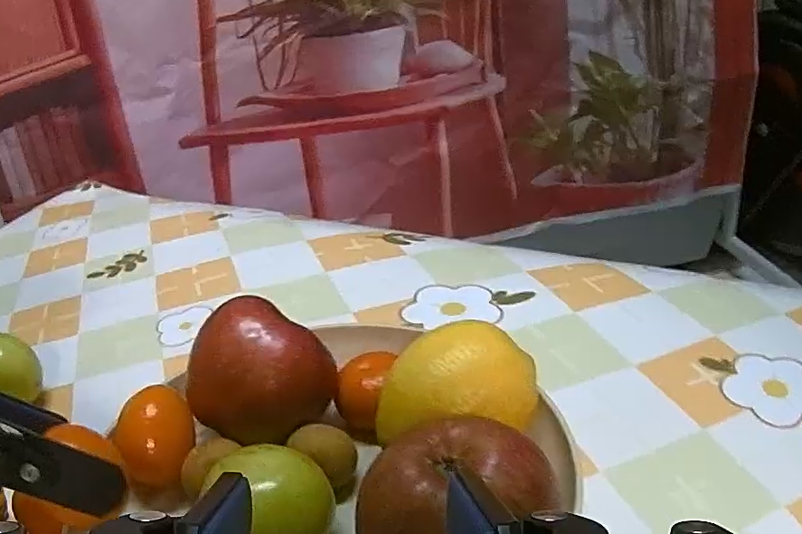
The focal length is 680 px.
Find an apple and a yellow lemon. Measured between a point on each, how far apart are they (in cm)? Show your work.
Apple: at (261, 374), depth ≈ 25.9 cm
Yellow lemon: at (457, 370), depth ≈ 24.0 cm
Difference in the image plane ≈ 7.3 cm
Depth difference = 25.9 - 24.0 = 1.9 cm
Total distance = √(difference in the image plane² + depth difference²) = √(7.3² + 1.9²) = 7.5 cm
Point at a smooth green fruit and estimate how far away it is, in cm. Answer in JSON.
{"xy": [291, 496], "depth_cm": 21.7}
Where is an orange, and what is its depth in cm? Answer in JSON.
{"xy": [151, 435], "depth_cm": 26.1}
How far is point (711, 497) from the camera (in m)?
0.233
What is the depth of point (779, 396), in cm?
27.0
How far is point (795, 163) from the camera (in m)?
1.023
